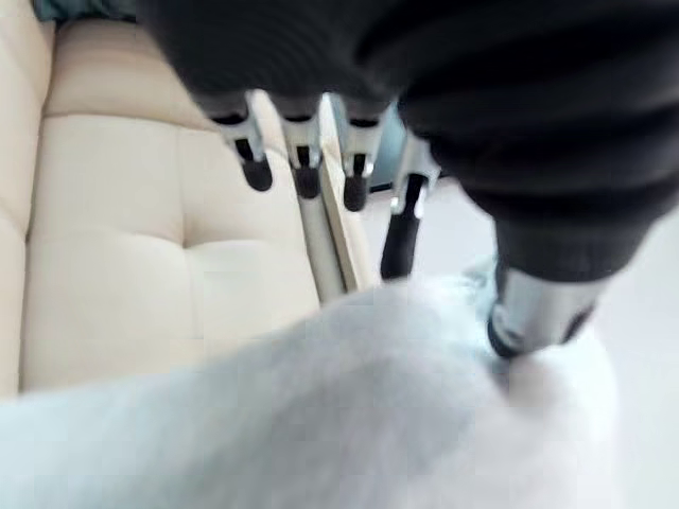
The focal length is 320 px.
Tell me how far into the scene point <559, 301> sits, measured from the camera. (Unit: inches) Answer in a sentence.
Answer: The camera is separated from point <559, 301> by 2.9 in.
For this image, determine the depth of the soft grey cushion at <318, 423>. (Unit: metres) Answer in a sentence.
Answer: The soft grey cushion at <318, 423> has a depth from the camera of 0.101 m.
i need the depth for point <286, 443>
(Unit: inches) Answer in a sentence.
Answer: The depth of point <286, 443> is 4.0 in.
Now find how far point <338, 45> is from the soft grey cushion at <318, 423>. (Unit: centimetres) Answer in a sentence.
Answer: distance from the soft grey cushion at <318, 423> to point <338, 45> is roughly 9.9 cm
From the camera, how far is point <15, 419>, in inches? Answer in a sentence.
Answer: The camera sees point <15, 419> at a depth of 6.5 in.
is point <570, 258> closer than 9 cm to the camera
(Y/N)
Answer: Y.
